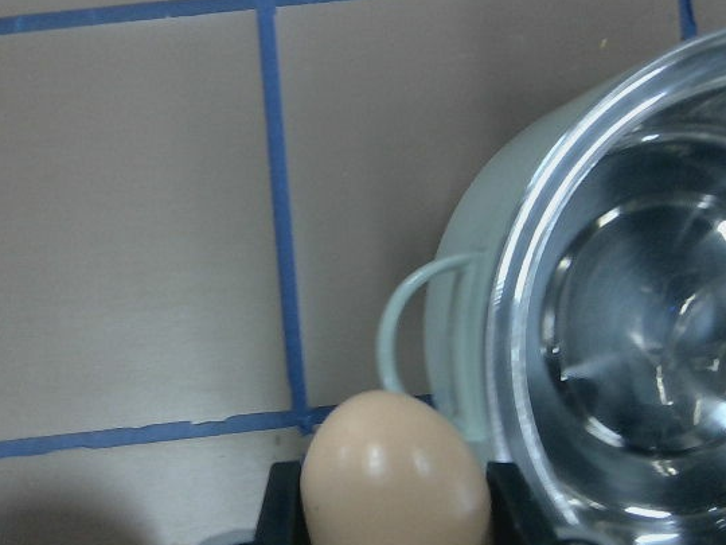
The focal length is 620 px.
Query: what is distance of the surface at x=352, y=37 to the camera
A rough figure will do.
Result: It's roughly 36 centimetres from the lens.
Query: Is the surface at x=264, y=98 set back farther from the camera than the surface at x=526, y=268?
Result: yep
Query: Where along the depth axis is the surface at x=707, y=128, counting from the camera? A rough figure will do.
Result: Around 30 centimetres.
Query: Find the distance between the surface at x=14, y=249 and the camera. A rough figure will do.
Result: The surface at x=14, y=249 sits about 35 centimetres away.
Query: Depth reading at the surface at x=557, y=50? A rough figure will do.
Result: 36 centimetres, roughly.
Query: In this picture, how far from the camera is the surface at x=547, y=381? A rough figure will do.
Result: Roughly 32 centimetres.
